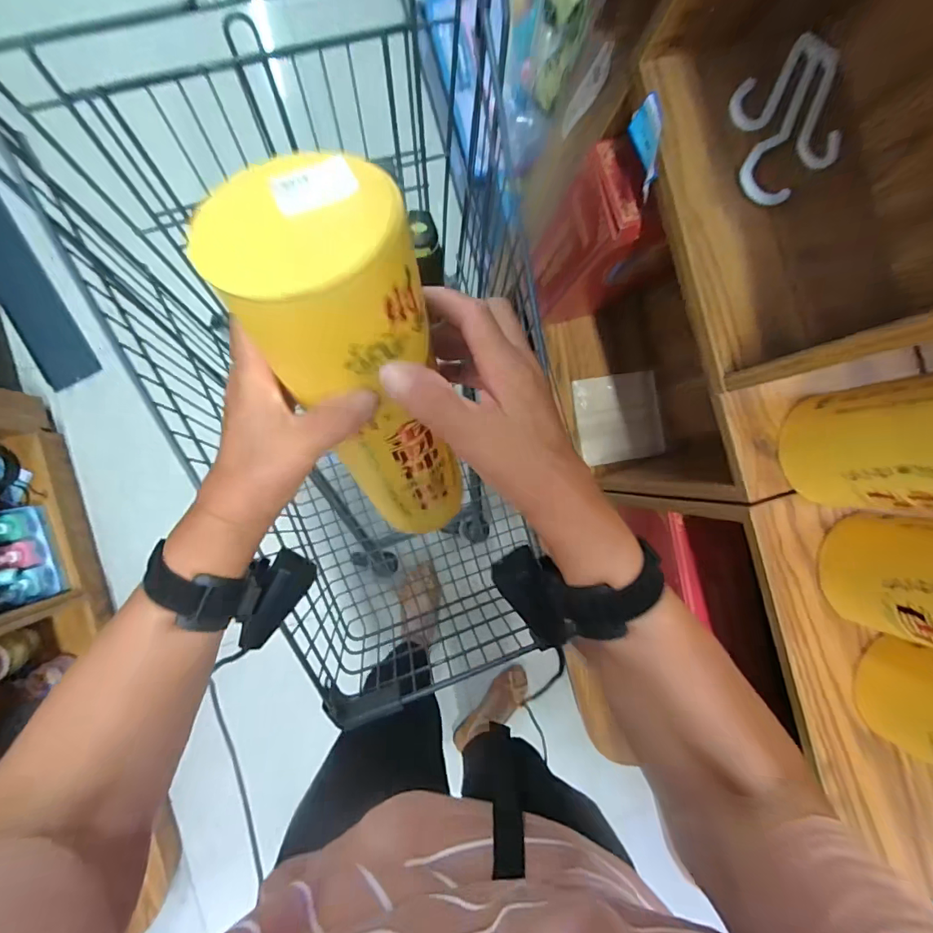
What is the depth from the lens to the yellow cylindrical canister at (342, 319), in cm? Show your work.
Opposite edges: (220, 184), (462, 505)
Actual span across the view ≈ 28.5 cm
Span in the image = √((462 - 220)² + (505 - 184)²) = 402 px
Focal length ≈ 470 px
Depth = focal length · actual span / span in the image = 470 · 28.5 / 402 = 33.3 cm
